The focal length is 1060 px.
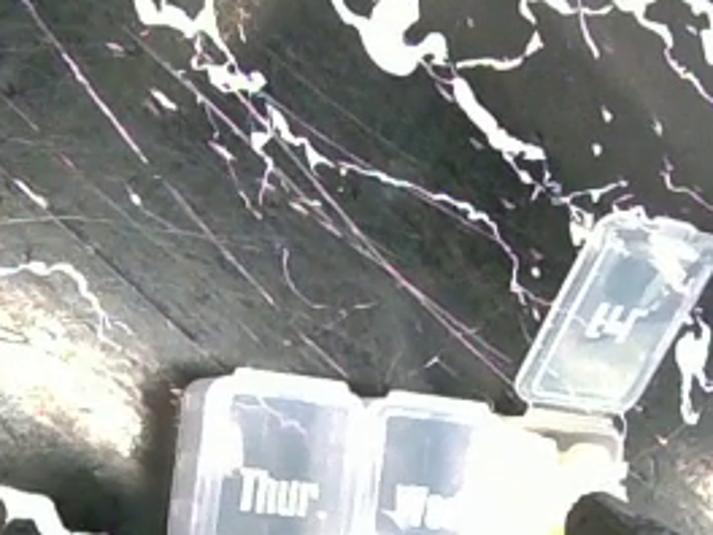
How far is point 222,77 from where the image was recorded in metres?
0.198

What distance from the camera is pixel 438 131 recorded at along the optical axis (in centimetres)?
21.8

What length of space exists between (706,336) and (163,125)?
133 millimetres

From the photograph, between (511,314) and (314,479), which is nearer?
(314,479)

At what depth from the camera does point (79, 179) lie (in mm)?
184

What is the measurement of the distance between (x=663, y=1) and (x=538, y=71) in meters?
0.039

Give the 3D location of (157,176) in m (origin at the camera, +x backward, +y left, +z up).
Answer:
(-0.191, 0.036, 0.016)

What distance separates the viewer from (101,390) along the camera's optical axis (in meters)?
0.182

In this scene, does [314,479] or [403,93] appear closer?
[314,479]

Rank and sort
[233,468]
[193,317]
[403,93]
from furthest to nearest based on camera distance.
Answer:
[403,93]
[193,317]
[233,468]

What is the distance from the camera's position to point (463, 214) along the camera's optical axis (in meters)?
0.219

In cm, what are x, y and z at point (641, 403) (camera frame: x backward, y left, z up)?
(-23.5, -6.3, -3.1)

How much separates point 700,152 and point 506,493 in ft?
0.335

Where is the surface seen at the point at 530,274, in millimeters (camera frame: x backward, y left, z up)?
(-225, -36, -2)

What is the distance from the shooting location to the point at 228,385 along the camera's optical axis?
170 mm

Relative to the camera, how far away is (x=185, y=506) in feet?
0.558

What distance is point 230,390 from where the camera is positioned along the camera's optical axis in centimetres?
16.9

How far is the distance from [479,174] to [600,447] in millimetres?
60

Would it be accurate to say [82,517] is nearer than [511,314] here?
Yes

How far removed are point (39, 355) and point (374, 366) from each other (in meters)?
0.065

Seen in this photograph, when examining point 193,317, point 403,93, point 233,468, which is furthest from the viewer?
point 403,93

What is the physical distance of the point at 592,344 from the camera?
0.192m

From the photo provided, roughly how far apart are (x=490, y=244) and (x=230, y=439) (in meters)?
0.078
